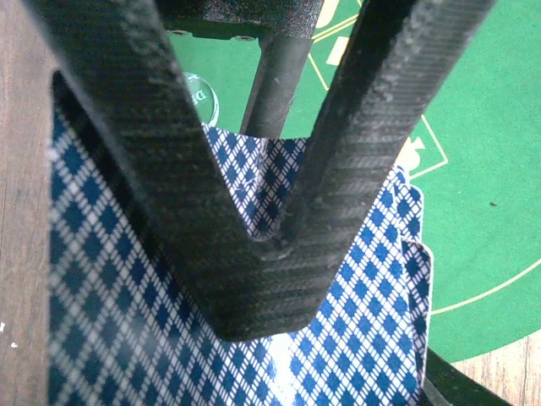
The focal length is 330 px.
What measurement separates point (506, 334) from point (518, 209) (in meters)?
0.088

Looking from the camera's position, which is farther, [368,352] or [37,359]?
[37,359]

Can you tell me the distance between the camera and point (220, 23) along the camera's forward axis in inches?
3.53

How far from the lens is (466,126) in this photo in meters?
0.243

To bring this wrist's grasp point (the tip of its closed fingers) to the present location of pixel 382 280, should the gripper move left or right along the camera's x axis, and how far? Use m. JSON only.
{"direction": "right", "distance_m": 0.023}

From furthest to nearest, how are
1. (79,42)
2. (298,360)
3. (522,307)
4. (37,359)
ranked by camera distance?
(37,359)
(522,307)
(298,360)
(79,42)

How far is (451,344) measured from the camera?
0.232 m

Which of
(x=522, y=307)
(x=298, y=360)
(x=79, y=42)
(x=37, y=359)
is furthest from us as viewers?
(x=37, y=359)

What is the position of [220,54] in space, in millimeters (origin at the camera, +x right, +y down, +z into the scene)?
(-45, -128, 278)

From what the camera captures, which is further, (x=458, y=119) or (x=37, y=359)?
(x=37, y=359)

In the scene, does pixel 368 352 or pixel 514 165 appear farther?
pixel 514 165

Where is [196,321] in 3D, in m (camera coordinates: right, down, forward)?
(-0.011, 0.016, 0.047)

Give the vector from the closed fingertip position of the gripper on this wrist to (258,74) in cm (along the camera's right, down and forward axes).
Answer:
(-0.5, -7.4, 0.4)

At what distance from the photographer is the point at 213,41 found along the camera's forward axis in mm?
281

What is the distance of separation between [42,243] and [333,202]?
1.081 ft

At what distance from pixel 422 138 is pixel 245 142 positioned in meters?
0.219

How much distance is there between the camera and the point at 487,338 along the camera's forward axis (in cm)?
22.9

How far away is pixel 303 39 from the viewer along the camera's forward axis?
0.096 m

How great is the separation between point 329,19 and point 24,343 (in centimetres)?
37.8

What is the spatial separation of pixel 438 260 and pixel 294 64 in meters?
0.198

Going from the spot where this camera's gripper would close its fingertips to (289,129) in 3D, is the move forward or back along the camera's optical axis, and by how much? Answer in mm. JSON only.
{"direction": "forward", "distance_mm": 169}

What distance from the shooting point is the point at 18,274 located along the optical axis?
0.292 metres

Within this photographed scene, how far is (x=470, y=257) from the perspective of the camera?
0.235m

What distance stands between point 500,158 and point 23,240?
1.312 feet

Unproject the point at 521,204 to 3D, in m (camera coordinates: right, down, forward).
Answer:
(0.176, -0.001, 0.233)

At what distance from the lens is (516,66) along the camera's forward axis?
0.793 ft

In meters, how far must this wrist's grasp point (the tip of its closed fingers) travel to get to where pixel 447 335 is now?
0.193
